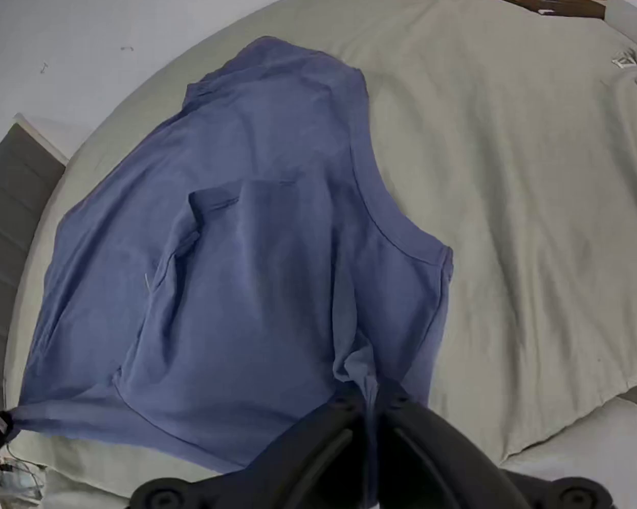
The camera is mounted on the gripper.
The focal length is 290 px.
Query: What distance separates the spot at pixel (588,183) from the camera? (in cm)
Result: 14 centimetres or so.
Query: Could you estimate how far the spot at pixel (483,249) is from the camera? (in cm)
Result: 15 centimetres.
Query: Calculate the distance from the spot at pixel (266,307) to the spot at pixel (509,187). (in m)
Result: ~0.18 metres
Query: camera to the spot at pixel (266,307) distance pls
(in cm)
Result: That's 18 centimetres.
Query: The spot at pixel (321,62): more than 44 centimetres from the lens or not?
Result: No.
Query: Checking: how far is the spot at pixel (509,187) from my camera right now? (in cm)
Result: The spot at pixel (509,187) sits about 16 centimetres away.
